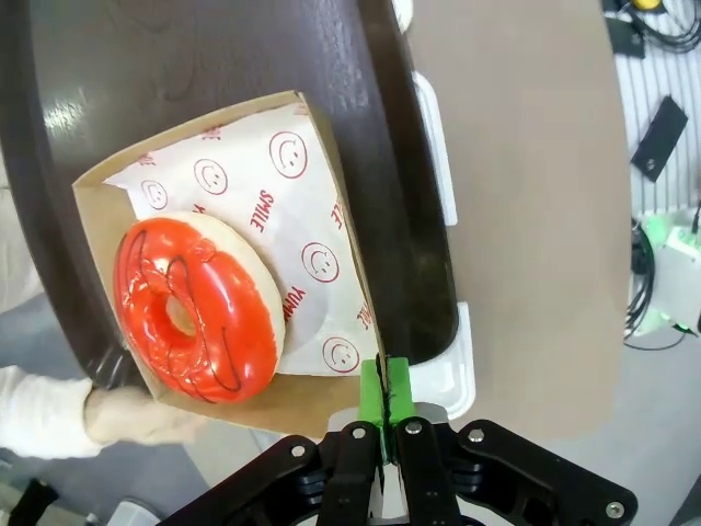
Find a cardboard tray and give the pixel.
column 279, row 409
